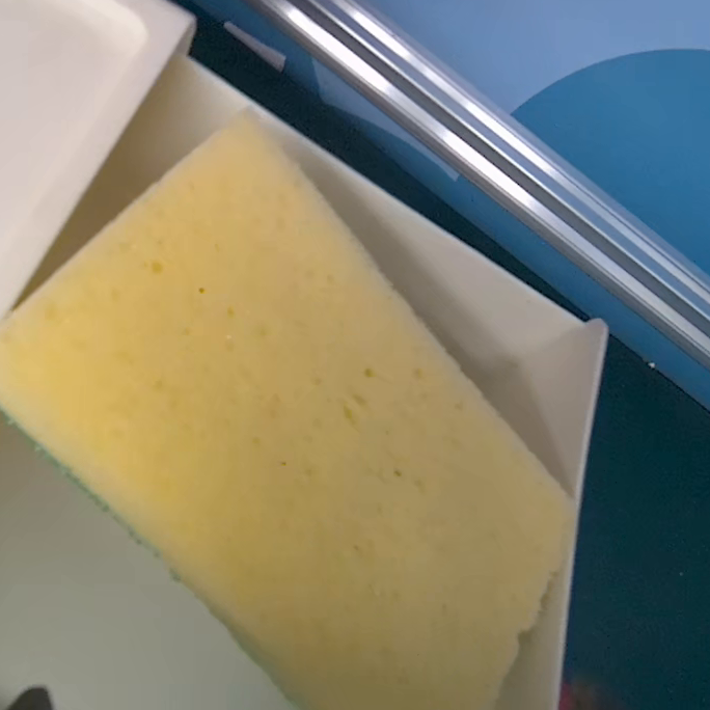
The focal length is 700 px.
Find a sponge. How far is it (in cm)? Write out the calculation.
Pixel: (221, 370)
Edge pixels: (200, 596), (445, 354)
Size in the image = √((445 - 200)² + (596 - 354)²) = 344 px
Physical size ≈ 7.8 cm
Distance = focal length × physical size / size in the image = 700 × 7.8 / 344 = 15.9 cm
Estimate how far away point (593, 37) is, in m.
0.394
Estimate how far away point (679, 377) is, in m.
0.510
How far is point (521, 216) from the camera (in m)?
0.454
